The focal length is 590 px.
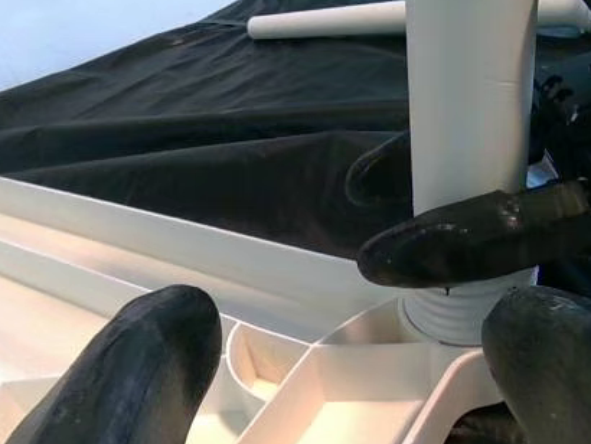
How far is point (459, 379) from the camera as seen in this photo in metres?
0.191

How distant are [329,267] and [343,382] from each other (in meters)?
0.049

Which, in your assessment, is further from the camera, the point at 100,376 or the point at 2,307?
the point at 2,307

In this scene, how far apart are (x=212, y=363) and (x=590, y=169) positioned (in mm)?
136

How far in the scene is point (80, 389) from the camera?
2.60 inches

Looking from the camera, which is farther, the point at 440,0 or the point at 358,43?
the point at 358,43

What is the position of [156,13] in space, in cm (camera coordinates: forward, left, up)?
(85.9, 19.7, 29.5)

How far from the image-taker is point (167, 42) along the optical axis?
27.48 inches

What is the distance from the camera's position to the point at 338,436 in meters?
0.191

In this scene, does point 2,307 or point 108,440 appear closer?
point 108,440

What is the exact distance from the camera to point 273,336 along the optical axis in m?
0.209

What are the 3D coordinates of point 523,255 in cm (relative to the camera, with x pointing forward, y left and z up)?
(17.5, -6.9, -1.0)

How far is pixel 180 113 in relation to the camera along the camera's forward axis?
0.491m

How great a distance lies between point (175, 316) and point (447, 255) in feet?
0.358

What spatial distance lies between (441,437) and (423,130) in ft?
0.327

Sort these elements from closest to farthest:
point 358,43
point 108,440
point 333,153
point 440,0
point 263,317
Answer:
1. point 108,440
2. point 440,0
3. point 263,317
4. point 333,153
5. point 358,43

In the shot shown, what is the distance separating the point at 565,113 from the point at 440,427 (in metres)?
0.108

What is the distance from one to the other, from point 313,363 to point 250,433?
0.035 m

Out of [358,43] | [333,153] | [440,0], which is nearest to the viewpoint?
[440,0]

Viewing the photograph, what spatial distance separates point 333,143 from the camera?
36.6cm

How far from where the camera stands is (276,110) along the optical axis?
450 mm

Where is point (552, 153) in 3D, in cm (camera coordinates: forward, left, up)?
(19.6, -8.6, 2.3)

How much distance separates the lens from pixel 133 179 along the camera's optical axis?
0.395m
